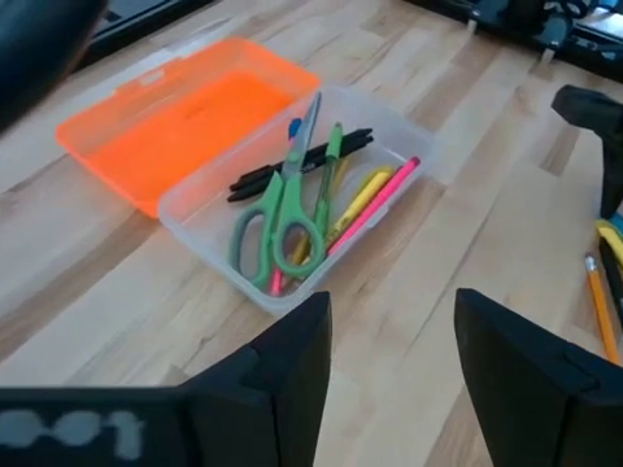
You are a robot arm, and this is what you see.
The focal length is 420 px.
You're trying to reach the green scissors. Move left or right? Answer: left
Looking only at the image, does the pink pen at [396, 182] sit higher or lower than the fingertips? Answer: higher
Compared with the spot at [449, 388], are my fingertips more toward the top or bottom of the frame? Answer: top
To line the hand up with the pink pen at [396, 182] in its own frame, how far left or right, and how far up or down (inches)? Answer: right: 0.8 in and down: 1.0 in
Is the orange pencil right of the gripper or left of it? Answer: right
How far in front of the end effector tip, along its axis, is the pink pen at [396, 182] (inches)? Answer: 10.5 in
